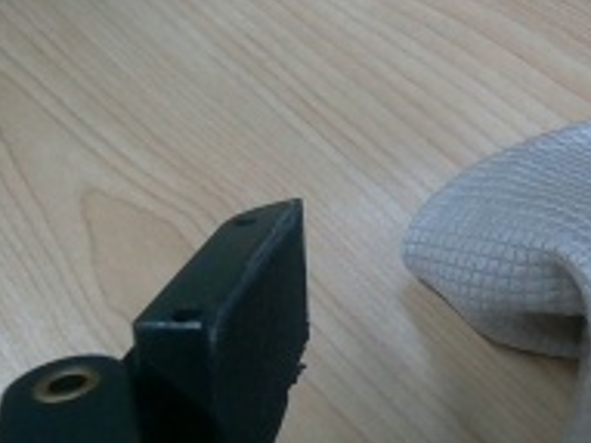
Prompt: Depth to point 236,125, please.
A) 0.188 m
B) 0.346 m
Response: A) 0.188 m

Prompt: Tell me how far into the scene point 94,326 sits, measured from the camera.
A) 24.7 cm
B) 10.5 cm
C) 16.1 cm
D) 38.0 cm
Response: C) 16.1 cm

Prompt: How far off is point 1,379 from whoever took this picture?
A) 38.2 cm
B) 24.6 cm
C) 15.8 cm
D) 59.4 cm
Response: C) 15.8 cm

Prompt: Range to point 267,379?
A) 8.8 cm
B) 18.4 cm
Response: A) 8.8 cm

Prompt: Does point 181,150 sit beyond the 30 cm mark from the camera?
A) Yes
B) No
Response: B) No

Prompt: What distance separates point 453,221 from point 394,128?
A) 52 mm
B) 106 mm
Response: A) 52 mm

